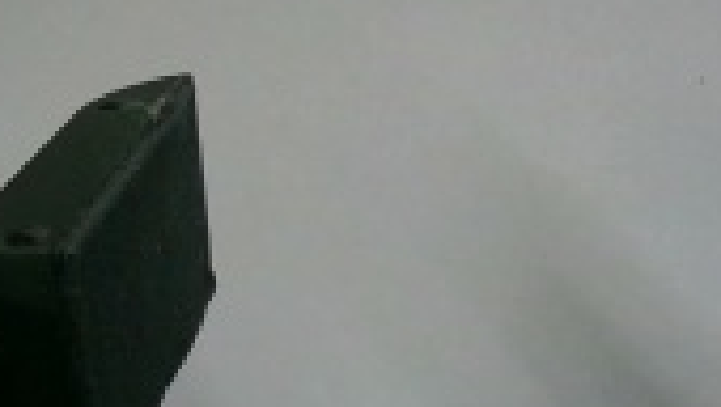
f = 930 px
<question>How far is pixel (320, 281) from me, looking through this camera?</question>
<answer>~174 millimetres.</answer>
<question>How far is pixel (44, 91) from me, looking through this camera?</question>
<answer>~227 millimetres.</answer>
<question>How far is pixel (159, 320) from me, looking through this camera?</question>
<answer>~91 millimetres.</answer>
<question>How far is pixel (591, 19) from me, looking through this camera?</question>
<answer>~188 millimetres.</answer>
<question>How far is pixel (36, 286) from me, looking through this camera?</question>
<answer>~73 millimetres.</answer>
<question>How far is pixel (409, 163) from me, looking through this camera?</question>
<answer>~182 millimetres.</answer>
